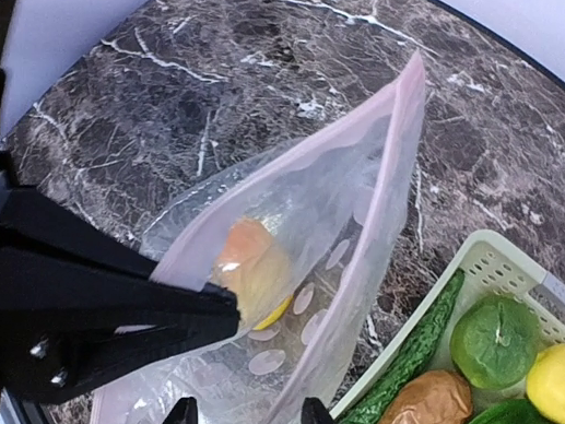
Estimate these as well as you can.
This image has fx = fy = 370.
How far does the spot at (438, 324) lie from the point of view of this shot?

Approximately 0.27 m

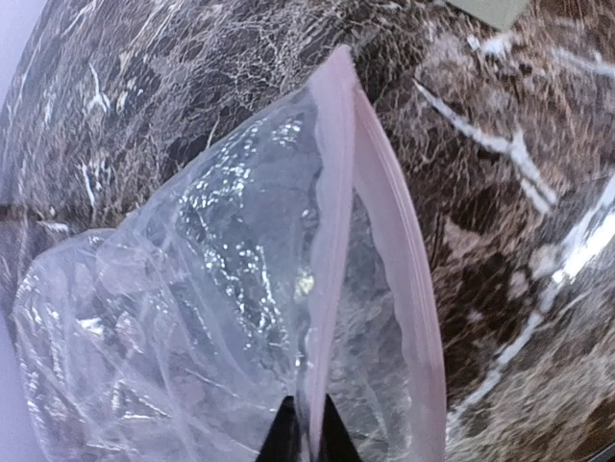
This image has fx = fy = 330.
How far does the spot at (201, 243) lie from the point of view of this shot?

Approximately 0.15 m

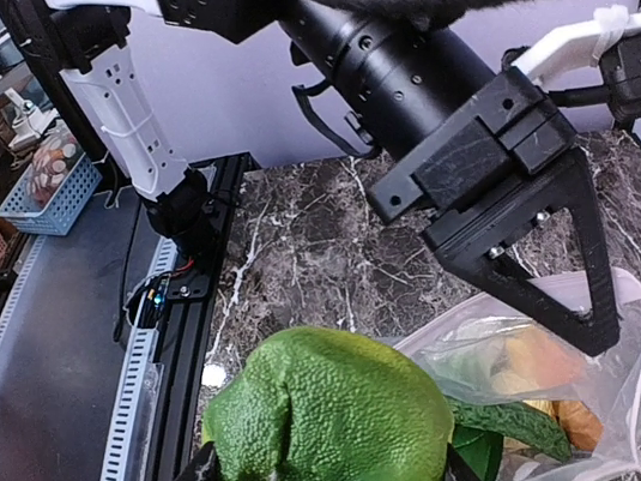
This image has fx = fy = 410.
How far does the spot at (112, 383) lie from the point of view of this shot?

Approximately 0.49 m

